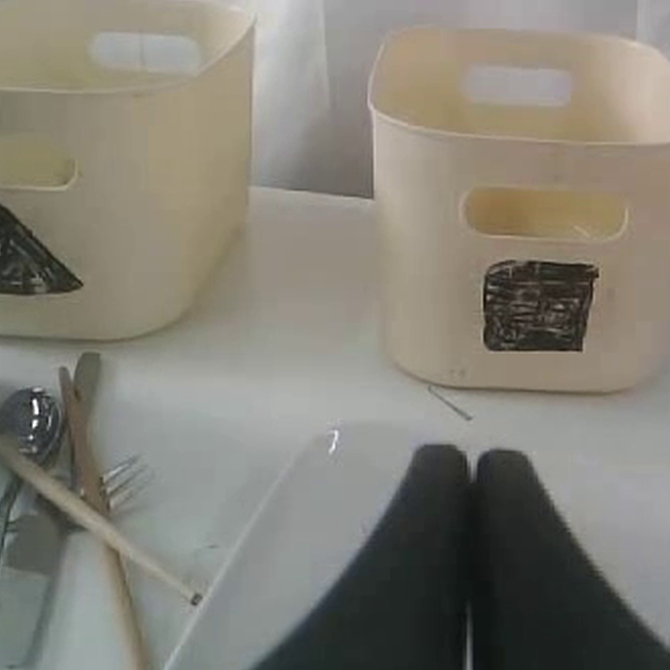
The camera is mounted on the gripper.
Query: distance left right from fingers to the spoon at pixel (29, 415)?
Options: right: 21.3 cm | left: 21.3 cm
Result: left: 21.3 cm
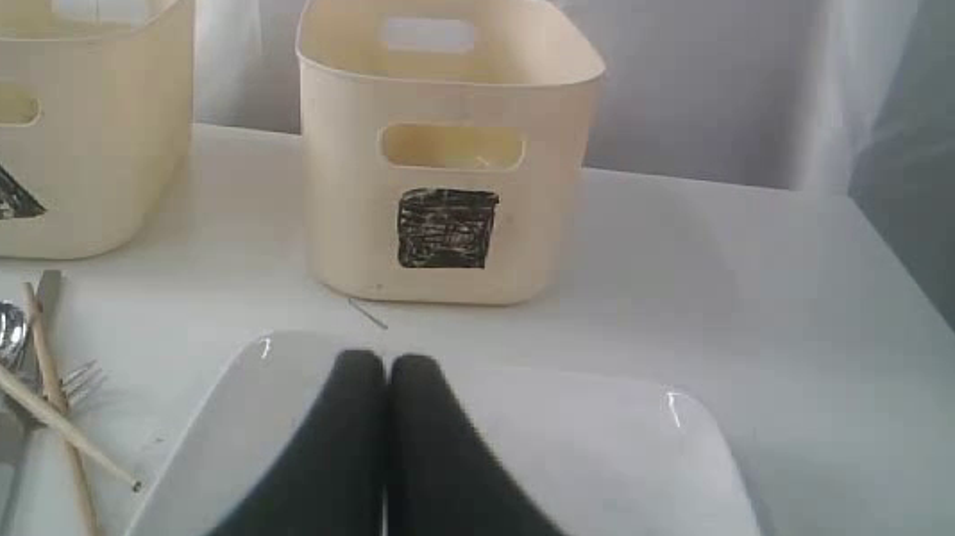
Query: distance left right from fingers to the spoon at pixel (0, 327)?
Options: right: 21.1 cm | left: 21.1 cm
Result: left: 21.1 cm
